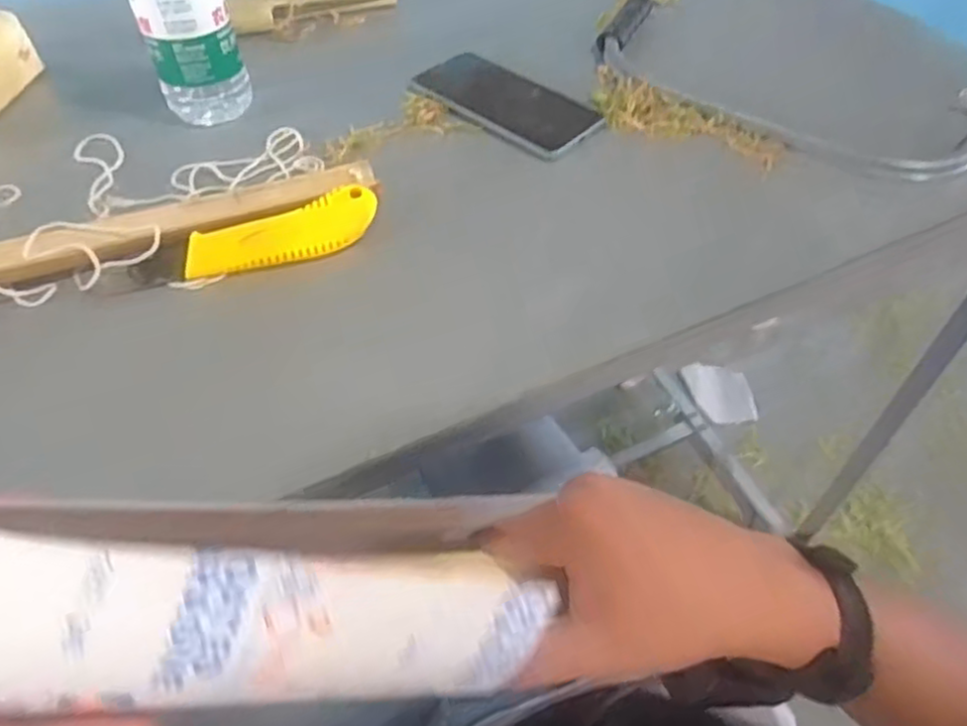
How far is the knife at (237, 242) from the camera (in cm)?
43.2
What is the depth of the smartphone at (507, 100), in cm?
56.9
